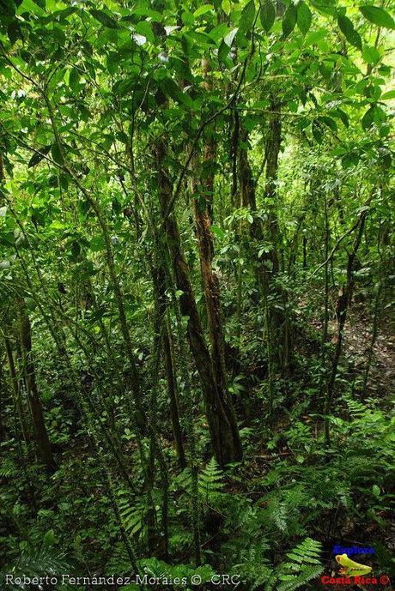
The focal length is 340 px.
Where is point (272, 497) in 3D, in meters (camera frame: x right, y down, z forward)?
(0.57, 1.54, 2.61)

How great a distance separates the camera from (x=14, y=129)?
2203mm

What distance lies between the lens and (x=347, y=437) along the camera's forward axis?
3.46 meters

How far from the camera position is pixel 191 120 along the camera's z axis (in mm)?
1864

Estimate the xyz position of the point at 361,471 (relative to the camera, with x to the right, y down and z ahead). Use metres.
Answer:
(1.29, 1.38, 2.71)

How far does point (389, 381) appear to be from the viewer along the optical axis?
16.9 ft

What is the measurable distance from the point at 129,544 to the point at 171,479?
1.15 metres

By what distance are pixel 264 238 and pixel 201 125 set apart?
10.6ft

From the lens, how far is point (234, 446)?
11.4 feet

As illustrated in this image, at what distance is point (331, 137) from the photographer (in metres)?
4.31

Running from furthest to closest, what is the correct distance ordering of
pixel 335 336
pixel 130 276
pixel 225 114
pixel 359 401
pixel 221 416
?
pixel 335 336
pixel 359 401
pixel 221 416
pixel 130 276
pixel 225 114

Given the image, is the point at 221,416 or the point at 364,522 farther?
the point at 221,416

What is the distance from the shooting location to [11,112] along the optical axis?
7.27ft

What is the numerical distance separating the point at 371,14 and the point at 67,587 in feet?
9.93

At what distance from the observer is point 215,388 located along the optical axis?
10.9 feet

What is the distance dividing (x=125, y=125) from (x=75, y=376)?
2.01 m

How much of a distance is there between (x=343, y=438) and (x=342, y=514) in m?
1.10

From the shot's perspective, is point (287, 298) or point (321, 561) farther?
point (287, 298)

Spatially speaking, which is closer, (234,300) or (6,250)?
(6,250)

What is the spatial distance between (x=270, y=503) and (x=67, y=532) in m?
2.32

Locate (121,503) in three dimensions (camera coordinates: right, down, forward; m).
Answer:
(-0.62, 1.69, 2.79)

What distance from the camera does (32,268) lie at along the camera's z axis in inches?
130

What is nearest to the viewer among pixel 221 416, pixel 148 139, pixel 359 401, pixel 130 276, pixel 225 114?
pixel 225 114
